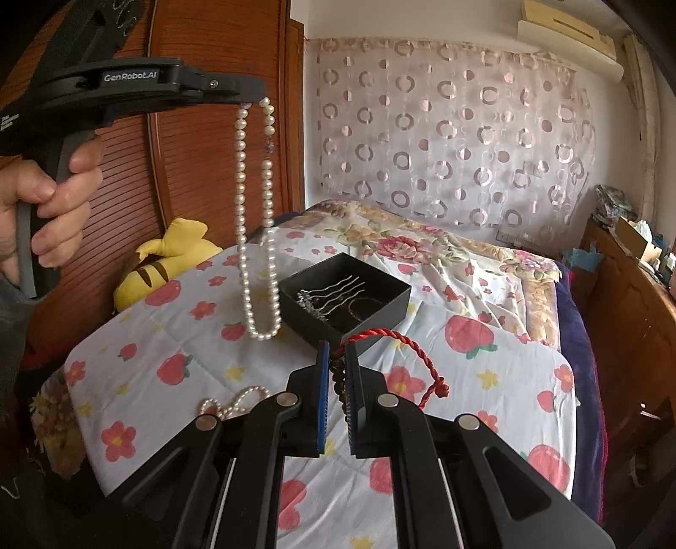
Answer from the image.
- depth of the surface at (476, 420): 0.064 m
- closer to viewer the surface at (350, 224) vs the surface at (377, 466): the surface at (377, 466)
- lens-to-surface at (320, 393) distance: 0.084 m
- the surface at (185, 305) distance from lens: 0.372 m
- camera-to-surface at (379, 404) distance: 0.076 m
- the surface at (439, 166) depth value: 1.712 m
